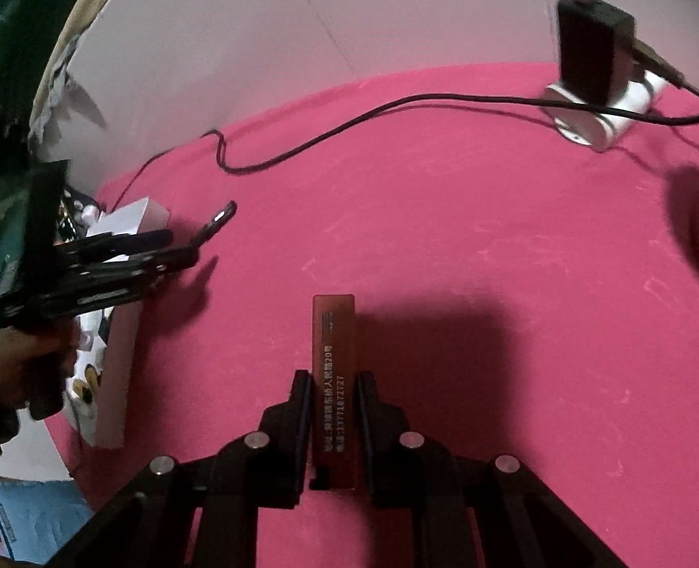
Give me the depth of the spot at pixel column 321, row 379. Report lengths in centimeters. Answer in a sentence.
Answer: The z-distance from the camera to the spot at pixel column 321, row 379 is 10.5cm.
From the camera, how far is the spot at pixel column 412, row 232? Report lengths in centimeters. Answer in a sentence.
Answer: The estimated depth of the spot at pixel column 412, row 232 from the camera is 19.1cm.
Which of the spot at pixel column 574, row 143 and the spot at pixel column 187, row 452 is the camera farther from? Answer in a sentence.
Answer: Comparing the spot at pixel column 187, row 452 and the spot at pixel column 574, row 143, the more distant object is the spot at pixel column 187, row 452.
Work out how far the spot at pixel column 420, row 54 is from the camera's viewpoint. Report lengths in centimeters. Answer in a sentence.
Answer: In this image, the depth of the spot at pixel column 420, row 54 is roughly 22.2cm.
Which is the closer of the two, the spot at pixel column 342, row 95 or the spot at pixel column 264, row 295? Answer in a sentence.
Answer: Of the spot at pixel column 342, row 95 and the spot at pixel column 264, row 295, nearest the camera position is the spot at pixel column 264, row 295.
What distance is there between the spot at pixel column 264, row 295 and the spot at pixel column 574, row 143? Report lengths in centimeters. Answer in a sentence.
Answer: The real-world distance between the spot at pixel column 264, row 295 and the spot at pixel column 574, row 143 is approximately 24.9cm.
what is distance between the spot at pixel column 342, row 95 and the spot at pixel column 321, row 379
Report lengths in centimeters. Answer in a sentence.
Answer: The direct distance between the spot at pixel column 342, row 95 and the spot at pixel column 321, row 379 works out to 27.2cm.
